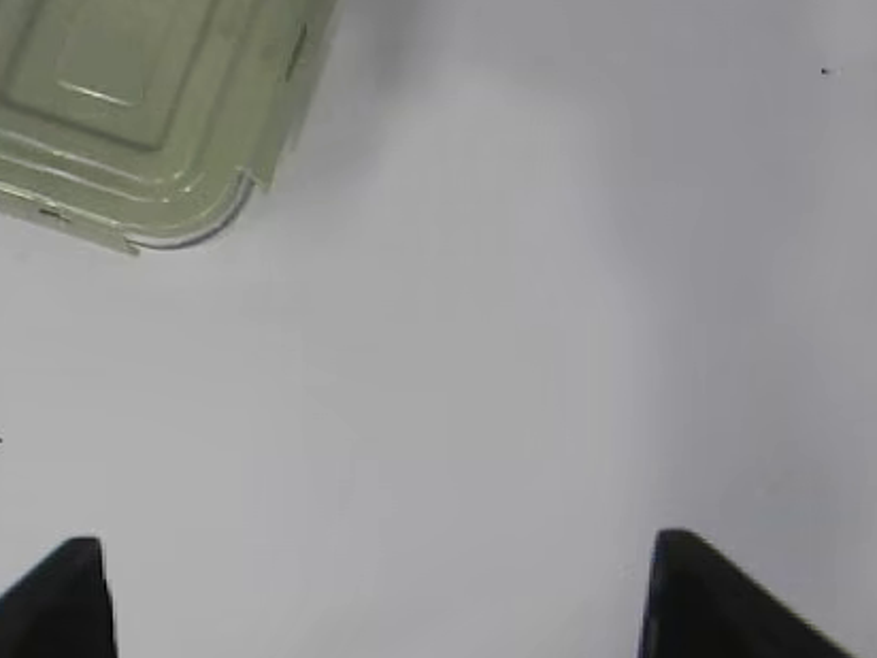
Operator: Is the lunch box seen at (x=135, y=64) less than 20 inches away from the gripper tips or not?
Robot: Yes
